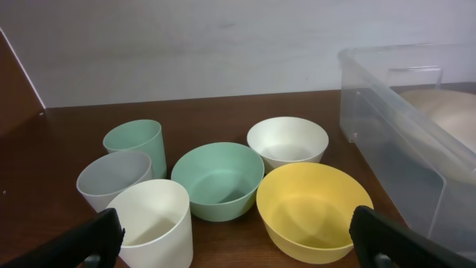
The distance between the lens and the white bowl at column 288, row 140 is 16.4 in.
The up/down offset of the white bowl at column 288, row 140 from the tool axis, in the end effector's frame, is 4.7 in down.
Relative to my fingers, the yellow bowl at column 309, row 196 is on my right.
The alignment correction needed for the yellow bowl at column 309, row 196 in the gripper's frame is 3.6 in to the right and 5.5 in down.
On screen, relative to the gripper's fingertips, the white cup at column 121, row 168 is higher.
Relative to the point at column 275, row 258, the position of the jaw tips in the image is higher.
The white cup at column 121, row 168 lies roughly 9.8 in from the fingertips.
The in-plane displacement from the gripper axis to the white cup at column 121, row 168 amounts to 5.7 in to the left and 3.8 in down.
